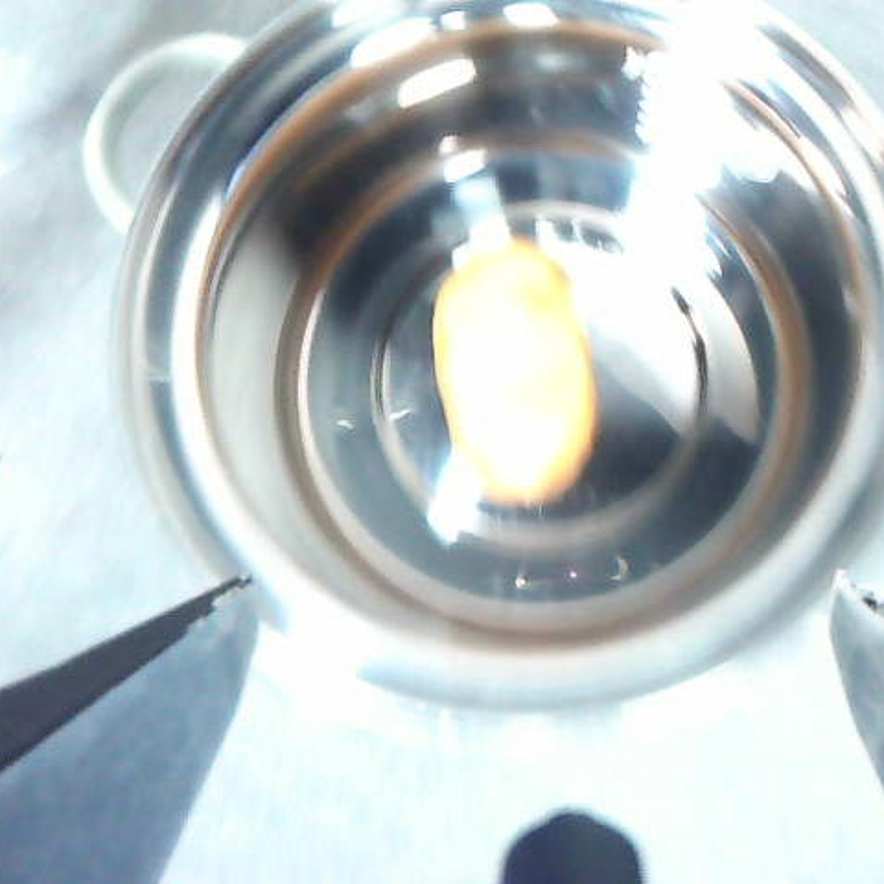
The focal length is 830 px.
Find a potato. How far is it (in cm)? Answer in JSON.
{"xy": [514, 374], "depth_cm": 25.9}
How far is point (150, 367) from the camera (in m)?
0.232
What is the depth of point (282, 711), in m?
0.360
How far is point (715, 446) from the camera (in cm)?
32.6
